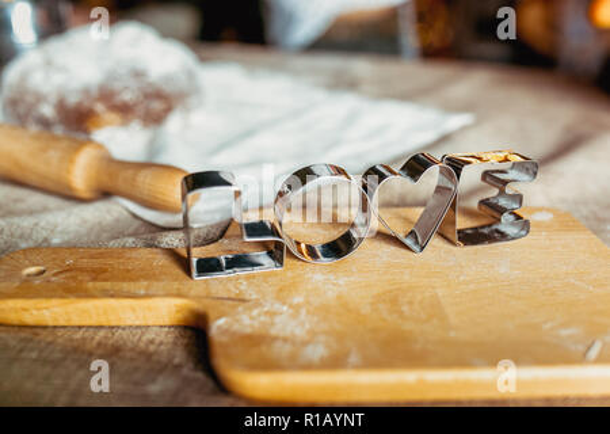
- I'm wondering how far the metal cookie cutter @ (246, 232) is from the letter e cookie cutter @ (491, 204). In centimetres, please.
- Approx. 15.9 cm
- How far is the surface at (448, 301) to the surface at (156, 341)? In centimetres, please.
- Approx. 14.6 cm
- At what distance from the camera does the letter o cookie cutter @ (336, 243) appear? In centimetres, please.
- Approx. 42.6 cm
